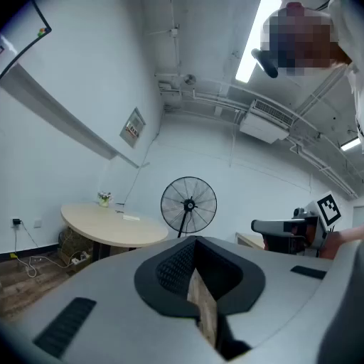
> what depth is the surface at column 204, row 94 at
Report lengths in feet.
5.9 ft.
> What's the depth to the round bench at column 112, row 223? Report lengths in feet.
2.5 ft.
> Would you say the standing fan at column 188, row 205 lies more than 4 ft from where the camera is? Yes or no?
Yes.
